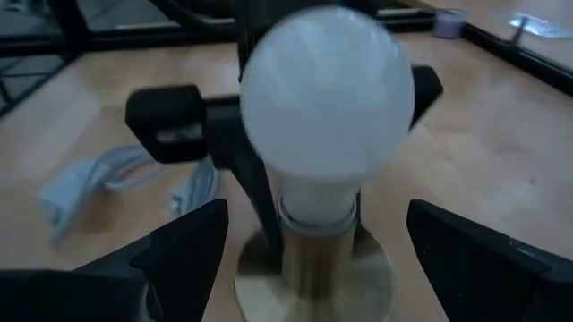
For this image, determine the depth of the spot at pixel column 248, row 104. Answer in inches. Reply in plain English.
Close to 3.8 inches.
closer to camera: the spot at pixel column 203, row 275 or the spot at pixel column 164, row 117? Reply in plain English.
That would be the spot at pixel column 203, row 275.
What's the distance from my viewpoint to the spot at pixel column 304, row 188? Answer in inches. Reply in plain English.
About 4.2 inches from the camera.
How far is the spot at pixel column 110, row 161 away from the spot at pixel column 203, row 275? Answer in inches. Reply in plain English.
About 8.8 inches.
